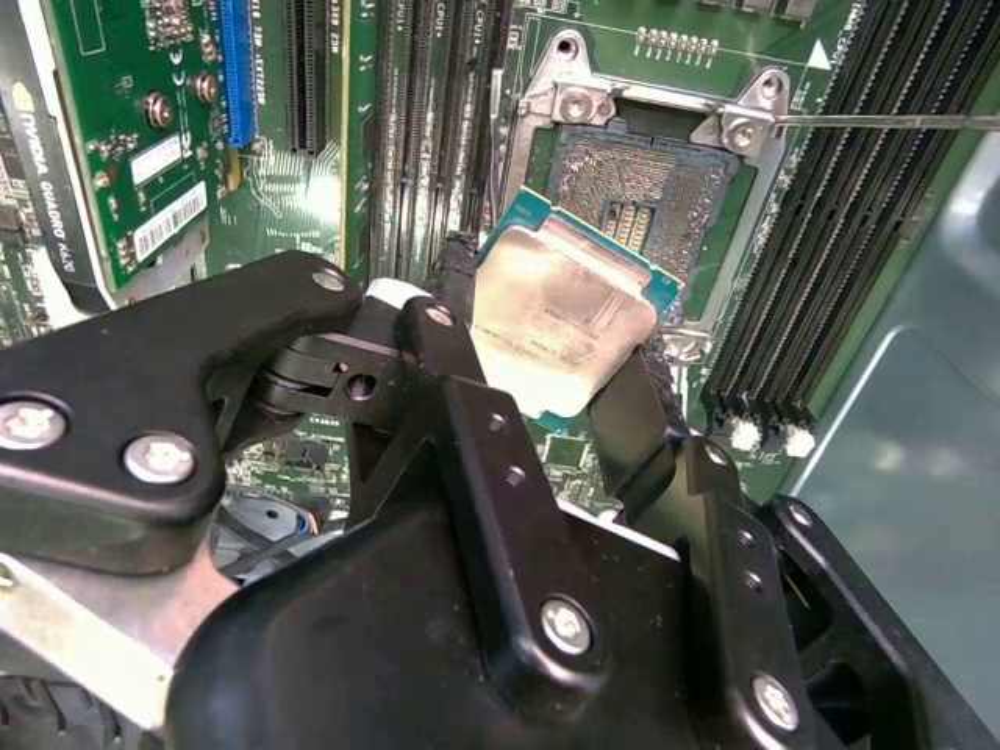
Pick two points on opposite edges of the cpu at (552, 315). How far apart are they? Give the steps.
Actual span ≈ 4.3 cm
Edges: (476, 267), (624, 360)
Span in pixels = √((624 - 476)² + (360 - 267)²) = 175 px
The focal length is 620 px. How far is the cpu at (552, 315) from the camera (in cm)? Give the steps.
Depth = focal length × actual span / span in pixels = 620 × 4.3 / 175 = 15.2 cm
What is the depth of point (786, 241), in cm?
18.5
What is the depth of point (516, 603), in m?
0.06
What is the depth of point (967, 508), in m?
0.16
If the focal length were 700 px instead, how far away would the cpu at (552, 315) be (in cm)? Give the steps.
Depth = focal length × actual span / span in pixels = 700 × 4.3 / 175 = 17.2 cm
